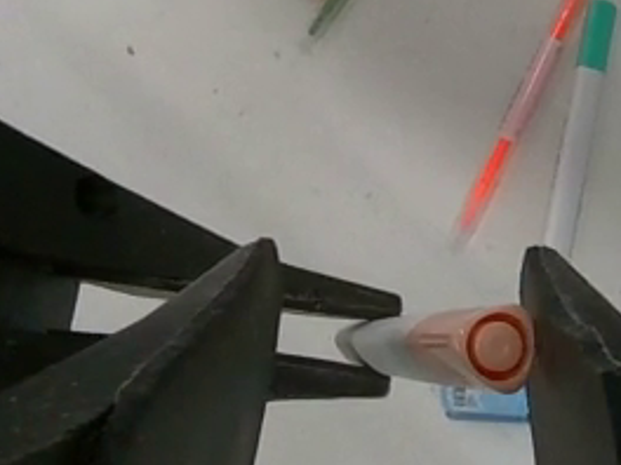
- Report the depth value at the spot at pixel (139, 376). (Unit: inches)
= 3.7
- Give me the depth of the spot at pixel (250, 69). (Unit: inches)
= 19.3
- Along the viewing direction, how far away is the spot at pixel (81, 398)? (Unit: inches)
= 3.5
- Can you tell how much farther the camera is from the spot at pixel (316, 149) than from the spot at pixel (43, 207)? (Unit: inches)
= 11.6
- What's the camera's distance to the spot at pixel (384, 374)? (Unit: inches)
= 8.3
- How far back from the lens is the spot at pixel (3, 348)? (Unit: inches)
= 6.4
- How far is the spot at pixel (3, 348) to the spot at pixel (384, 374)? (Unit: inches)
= 3.3
